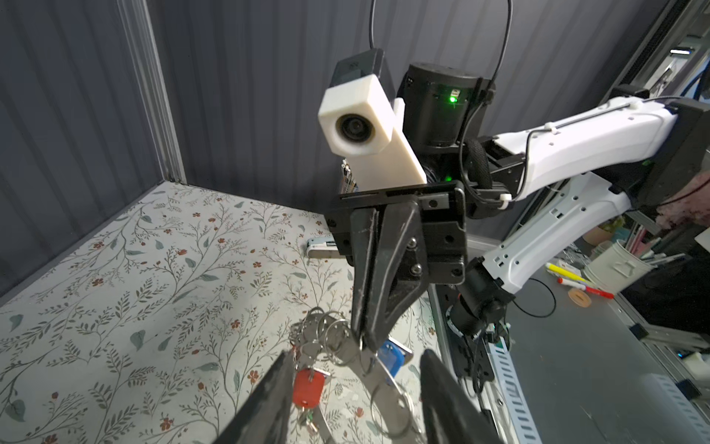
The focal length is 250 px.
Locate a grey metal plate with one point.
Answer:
(378, 380)

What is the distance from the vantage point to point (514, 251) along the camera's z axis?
1.318 feet

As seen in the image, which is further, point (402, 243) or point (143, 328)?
point (143, 328)

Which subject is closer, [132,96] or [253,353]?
[253,353]

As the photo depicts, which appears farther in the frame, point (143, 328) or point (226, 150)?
point (226, 150)

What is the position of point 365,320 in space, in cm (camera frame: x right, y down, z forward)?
(0.5, 4.9, 13.4)

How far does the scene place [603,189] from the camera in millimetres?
334

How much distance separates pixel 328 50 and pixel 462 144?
431 millimetres

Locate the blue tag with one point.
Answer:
(390, 355)

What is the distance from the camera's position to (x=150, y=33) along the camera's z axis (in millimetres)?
531

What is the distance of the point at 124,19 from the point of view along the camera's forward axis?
0.502m

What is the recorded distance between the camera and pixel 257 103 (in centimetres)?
59.9

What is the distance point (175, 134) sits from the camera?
25.90 inches

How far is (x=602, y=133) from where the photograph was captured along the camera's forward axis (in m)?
0.276

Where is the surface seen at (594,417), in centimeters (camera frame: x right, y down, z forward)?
(41.4, 31.6, 43.0)

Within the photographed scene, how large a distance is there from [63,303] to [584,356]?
3.151ft

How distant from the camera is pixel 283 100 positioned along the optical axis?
59.0 centimetres

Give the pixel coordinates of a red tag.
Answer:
[307, 386]

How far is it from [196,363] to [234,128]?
0.504 metres

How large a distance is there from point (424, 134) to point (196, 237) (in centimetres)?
53.6
